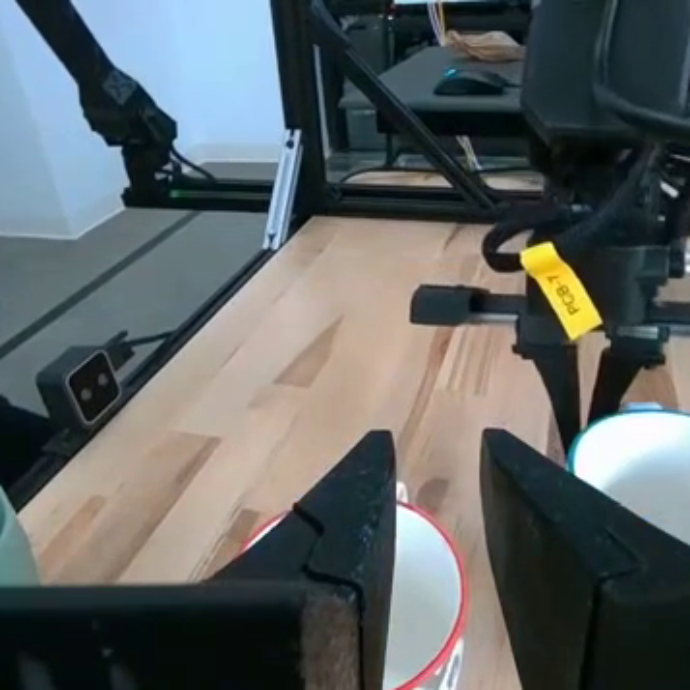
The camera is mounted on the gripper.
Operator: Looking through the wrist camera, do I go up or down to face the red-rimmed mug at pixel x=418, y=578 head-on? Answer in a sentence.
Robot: To aim directly at the red-rimmed mug at pixel x=418, y=578, the end effector must shift, in its own camera frame, down.
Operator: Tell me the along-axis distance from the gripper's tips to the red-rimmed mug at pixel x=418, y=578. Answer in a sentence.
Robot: Measured along the approach axis, the fingertips are short of the red-rimmed mug at pixel x=418, y=578 by 3.2 inches.
